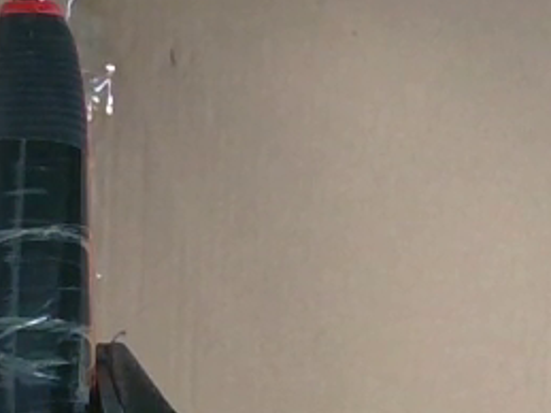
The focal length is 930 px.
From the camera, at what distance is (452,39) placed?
26.8cm

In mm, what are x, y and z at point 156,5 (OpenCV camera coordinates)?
(-30, -50, 230)

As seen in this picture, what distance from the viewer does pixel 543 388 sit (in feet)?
0.935

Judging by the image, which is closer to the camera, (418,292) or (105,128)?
(105,128)

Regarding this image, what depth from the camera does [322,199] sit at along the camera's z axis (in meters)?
0.252

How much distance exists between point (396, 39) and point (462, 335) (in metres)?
0.082

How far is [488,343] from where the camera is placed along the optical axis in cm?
27.6

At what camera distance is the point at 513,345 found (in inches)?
11.03

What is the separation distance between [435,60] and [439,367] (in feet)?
0.272

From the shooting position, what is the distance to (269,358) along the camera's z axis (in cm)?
24.8

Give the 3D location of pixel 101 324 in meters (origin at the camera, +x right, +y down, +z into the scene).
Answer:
(-0.043, 0.029, 0.227)

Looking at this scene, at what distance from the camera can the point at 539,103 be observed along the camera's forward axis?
28.1 cm

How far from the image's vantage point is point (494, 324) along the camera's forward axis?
27.7 cm

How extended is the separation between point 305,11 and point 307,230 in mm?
57

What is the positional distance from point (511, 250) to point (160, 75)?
0.367ft

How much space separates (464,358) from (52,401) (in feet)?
0.592

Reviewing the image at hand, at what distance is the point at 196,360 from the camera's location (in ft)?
0.785

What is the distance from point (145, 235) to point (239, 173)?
0.029 metres

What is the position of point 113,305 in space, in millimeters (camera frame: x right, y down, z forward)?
(-40, 25, 229)
